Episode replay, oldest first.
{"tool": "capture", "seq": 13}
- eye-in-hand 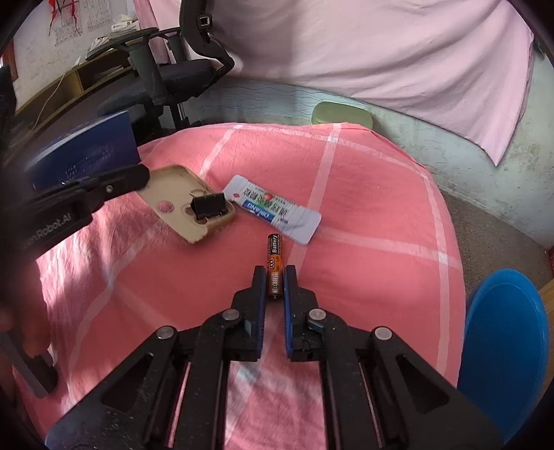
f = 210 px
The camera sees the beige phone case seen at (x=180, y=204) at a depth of 13.5 cm.
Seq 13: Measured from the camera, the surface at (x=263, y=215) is 14.6 cm away.
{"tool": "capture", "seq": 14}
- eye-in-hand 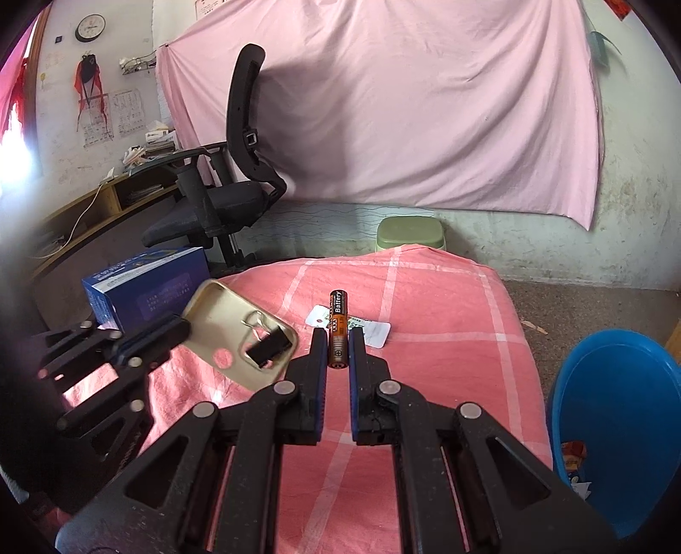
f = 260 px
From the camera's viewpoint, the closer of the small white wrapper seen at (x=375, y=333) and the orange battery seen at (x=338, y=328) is the orange battery.
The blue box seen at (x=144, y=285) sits 22.3 cm from the camera.
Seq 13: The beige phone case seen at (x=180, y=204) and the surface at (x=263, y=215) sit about 5.8 cm from each other.
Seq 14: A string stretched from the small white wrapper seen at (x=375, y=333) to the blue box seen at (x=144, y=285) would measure 23.9 cm.
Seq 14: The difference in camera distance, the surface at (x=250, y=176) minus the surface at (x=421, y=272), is 41.5 cm.
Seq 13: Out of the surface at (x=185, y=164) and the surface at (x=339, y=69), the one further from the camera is the surface at (x=339, y=69).
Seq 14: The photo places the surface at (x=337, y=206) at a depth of 107.1 cm.
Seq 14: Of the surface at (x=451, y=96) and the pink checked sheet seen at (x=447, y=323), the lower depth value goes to the pink checked sheet seen at (x=447, y=323).
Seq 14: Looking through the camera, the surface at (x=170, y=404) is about 15.7 cm away.
